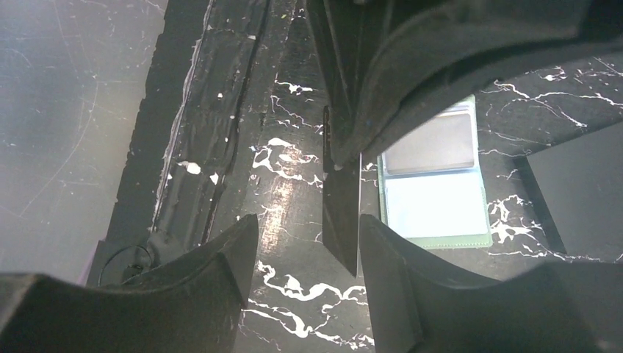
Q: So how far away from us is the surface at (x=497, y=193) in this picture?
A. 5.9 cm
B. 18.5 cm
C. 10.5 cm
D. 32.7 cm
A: D
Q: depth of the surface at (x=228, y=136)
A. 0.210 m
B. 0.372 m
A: B
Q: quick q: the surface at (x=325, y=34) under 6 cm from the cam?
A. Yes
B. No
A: B
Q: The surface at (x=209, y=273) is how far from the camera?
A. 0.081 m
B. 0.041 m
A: A
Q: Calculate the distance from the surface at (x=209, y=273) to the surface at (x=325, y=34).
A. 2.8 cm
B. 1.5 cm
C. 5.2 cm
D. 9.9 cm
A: D
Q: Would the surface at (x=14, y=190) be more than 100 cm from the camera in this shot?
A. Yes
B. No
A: B
